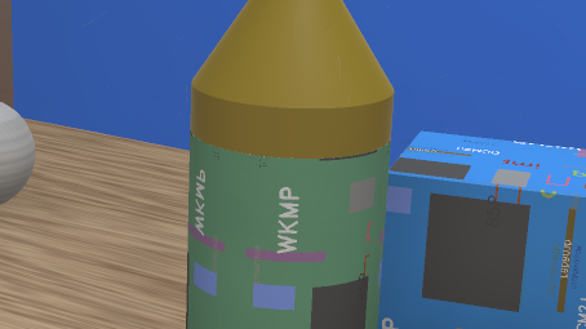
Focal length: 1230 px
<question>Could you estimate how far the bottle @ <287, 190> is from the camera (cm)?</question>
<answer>38.8</answer>
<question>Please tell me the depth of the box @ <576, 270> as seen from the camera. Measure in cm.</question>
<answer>42.4</answer>
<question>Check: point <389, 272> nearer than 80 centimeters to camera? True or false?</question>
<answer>True</answer>
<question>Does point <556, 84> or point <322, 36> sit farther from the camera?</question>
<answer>point <556, 84></answer>
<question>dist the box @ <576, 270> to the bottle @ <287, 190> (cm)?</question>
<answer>10.9</answer>
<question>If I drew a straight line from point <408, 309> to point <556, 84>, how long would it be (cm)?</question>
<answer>33.0</answer>
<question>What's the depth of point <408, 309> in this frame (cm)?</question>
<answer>44.5</answer>
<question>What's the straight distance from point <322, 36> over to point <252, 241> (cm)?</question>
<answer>6.9</answer>
